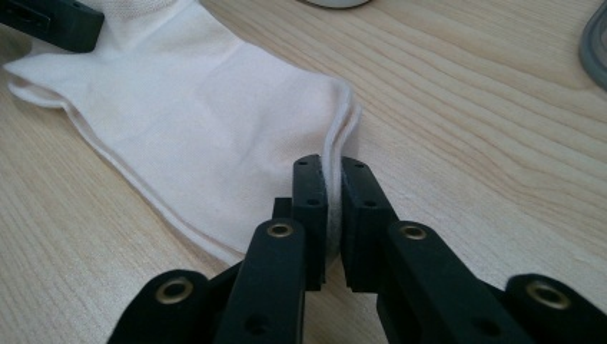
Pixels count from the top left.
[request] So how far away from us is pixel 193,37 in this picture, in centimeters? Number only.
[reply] 15.5
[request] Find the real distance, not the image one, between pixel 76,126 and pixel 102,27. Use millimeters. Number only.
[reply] 58
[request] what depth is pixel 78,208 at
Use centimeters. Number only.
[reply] 11.8
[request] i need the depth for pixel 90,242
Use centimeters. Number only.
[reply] 11.1
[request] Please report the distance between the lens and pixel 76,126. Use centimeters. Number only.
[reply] 12.5
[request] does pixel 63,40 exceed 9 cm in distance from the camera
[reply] Yep.
